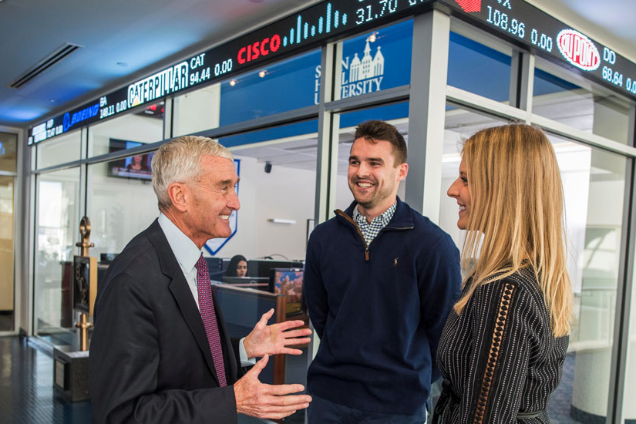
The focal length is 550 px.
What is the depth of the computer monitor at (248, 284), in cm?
388.9
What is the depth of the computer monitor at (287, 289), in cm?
362.9
